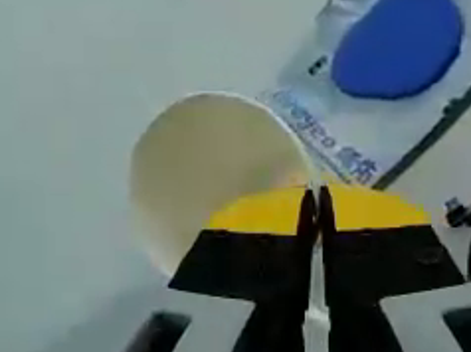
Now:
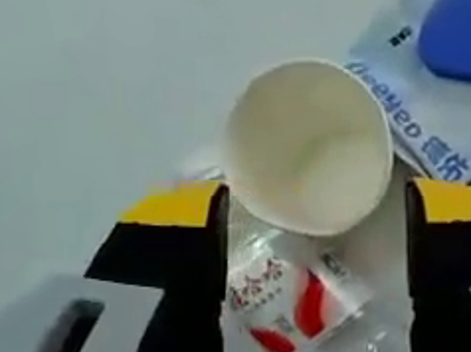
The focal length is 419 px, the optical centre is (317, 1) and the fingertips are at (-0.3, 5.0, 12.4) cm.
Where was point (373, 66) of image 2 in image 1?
[294, 92]
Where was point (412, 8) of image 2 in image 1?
[326, 40]
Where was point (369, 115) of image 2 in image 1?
[277, 132]
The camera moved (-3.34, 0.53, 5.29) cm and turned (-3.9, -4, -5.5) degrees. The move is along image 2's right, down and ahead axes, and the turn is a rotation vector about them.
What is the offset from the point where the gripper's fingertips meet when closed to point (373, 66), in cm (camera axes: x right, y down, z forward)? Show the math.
In image 1: (294, 92)
Lens distortion: small
Corrected for the turn = (294, 92) rotated by (3.9, 4, 5.5) degrees = (316, 61)
Parallax in x = 316 - 373 = -57 px
Pixels from centre = 316 - 317 = -1 px
Depth = (focal length × move right - pixels from centre × move ahead) / parallax = (419 × (-3.34) - (-1) × 5.29) / (-57) = (-1399.46 - (-5.29)) / (-57) = -1394.17 / (-57) = 24.5 cm
Right of the camera = (x - centre x) × depth / focal length = (373 - 317) × 24.5 / 419 = 3.3 cm
Down from the camera = (y - centre y) × depth / focal length = (66 - 1) × 24.5 / 419 = 3.8 cm
From the fingertips = (right, down, depth) - fingertips = (3.3, 3.8, 24.5) - (-0.3, 5.0, 12.4) = (3.6, -1.2, 12.1) cm
Would closing now pinch that exact spot? no
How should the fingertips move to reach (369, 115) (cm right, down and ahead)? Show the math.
In image 1: (277, 132)
Lens distortion: small
Corrected for the turn = (277, 132) rotated by (3.9, 4, 5.5) degrees = (296, 98)
Parallax in x = 296 - 369 = -73 px
Pixels from centre = 296 - 317 = -21 px
Depth = (focal length × move right - pixels from centre × move ahead) / parallax = (419 × (-3.34) - (-21) × 5.29) / (-73) = (-1399.46 - (-111.09)) / (-73) = -1288.37 / (-73) = 17.6 cm
Right of the camera ≈ 2.3 cm
Down from the camera ≈ 5.0 cm
From the fingertips = (right, down, depth) - fingertips = (2.3, 5.0, 17.6) - (-0.3, 5.0, 12.4) = (2.6, 0.0, 5.2) cm
Would closing now pinch that exact spot? no
